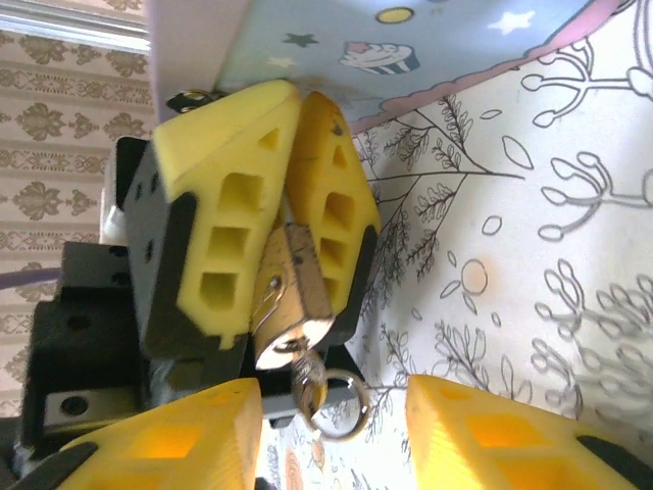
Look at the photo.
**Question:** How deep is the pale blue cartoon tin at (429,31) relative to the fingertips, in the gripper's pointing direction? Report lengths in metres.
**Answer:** approx. 0.016 metres

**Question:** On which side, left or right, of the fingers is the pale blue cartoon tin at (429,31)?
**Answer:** right

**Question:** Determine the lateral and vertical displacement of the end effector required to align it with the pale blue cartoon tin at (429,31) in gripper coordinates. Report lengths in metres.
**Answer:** 0.018 metres right, 0.077 metres up

